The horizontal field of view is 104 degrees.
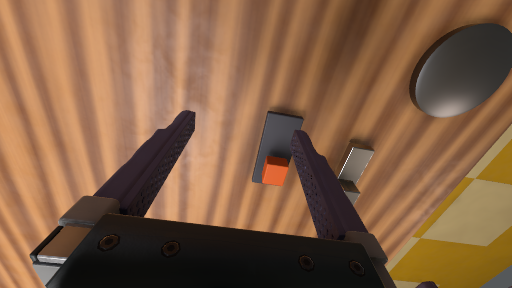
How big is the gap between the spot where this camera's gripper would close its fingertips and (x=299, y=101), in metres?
0.13

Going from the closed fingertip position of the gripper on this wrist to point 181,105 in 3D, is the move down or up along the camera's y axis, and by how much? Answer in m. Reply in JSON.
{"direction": "up", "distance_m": 0.040}

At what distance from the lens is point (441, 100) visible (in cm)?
25.7

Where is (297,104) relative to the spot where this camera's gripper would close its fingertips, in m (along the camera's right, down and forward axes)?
(0.066, -0.042, 0.106)

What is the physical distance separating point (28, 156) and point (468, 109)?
2.086ft

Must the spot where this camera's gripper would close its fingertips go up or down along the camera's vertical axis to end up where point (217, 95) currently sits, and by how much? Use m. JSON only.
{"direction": "up", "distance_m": 0.052}

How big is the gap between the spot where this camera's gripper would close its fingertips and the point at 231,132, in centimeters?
12.9

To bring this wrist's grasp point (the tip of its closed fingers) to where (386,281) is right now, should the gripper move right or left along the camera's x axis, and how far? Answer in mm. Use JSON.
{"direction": "right", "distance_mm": 53}

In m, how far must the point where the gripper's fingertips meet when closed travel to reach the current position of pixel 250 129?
0.12

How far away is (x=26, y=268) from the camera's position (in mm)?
454

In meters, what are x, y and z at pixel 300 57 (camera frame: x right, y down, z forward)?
(0.054, -0.105, 0.245)

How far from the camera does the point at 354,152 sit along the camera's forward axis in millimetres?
287

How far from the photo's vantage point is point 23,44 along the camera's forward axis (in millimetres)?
234

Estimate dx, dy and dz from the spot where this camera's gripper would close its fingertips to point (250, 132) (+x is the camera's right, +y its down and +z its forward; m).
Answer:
(0.001, -0.005, 0.126)

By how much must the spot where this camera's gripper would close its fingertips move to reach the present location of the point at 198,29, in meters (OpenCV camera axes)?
(-0.056, -0.119, 0.061)

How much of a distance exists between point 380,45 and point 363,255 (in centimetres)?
26.0

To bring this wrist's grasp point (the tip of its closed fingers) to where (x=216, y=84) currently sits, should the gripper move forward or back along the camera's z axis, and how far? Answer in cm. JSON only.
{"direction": "forward", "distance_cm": 9.2}

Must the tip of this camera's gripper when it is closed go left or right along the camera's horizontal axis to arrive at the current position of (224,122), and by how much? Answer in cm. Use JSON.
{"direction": "left", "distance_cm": 3.5}

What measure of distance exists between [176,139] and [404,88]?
0.957 ft

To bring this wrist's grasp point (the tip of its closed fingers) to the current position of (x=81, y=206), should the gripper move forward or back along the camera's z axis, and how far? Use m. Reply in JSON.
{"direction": "back", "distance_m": 0.102}
